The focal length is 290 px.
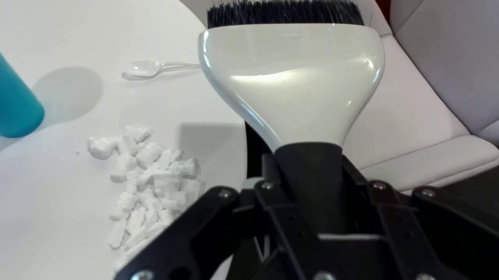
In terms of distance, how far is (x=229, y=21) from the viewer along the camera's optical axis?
0.585 ft

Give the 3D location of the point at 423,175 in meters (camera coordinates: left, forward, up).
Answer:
(-0.364, 0.607, -0.072)

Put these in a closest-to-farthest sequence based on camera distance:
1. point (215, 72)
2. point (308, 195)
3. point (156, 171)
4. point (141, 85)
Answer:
point (308, 195) < point (215, 72) < point (156, 171) < point (141, 85)

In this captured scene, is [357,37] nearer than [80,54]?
Yes

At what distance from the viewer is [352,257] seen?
8.7 centimetres

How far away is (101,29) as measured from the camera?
46.9cm

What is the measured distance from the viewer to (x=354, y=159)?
2.347 ft

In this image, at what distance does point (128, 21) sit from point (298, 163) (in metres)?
0.465

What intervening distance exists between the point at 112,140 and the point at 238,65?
0.278m

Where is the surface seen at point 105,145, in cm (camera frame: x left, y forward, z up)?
(18.9, 36.8, -0.5)

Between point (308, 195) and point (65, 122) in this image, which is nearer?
point (308, 195)

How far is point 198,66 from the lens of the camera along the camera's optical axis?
1.461 ft

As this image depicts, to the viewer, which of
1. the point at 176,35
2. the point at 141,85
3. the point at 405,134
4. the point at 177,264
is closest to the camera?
the point at 177,264

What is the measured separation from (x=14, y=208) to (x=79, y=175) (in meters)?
0.074

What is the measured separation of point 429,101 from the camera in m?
0.813

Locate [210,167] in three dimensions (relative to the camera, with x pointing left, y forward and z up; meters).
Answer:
(0.054, 0.368, -0.033)

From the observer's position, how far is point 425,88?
836 mm

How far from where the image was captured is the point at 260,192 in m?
0.121

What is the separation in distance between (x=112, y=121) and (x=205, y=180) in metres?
0.156

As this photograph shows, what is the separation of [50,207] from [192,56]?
0.927 ft

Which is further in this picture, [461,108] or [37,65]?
[461,108]

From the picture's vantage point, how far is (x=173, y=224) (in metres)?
0.100

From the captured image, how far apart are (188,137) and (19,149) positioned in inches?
8.32
